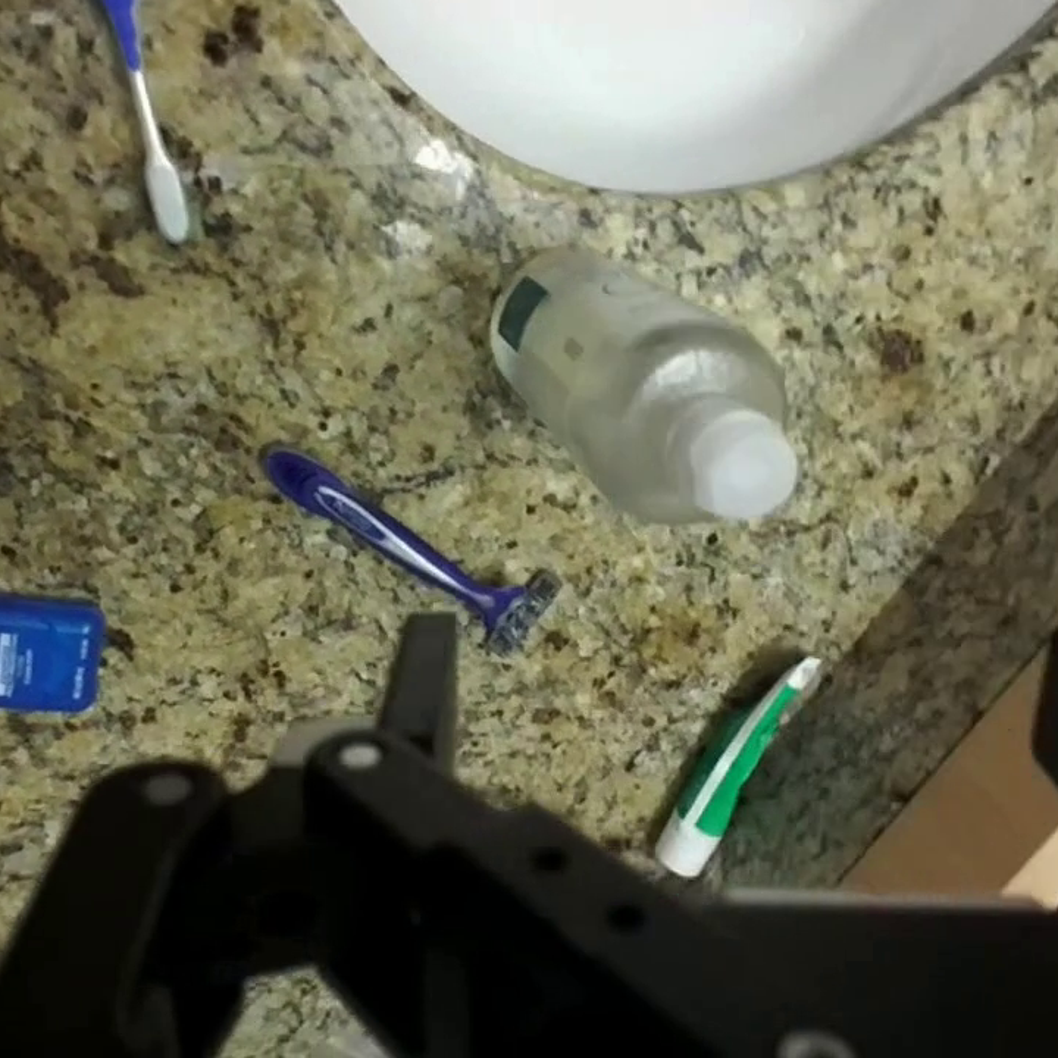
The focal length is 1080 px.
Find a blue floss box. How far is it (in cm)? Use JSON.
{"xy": [19, 651], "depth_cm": 37.1}
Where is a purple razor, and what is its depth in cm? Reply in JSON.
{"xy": [384, 531], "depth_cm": 39.1}
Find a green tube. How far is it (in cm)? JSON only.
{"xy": [731, 772], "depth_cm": 46.9}
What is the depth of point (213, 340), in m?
0.363
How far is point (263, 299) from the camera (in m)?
0.362
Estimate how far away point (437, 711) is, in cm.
12.6
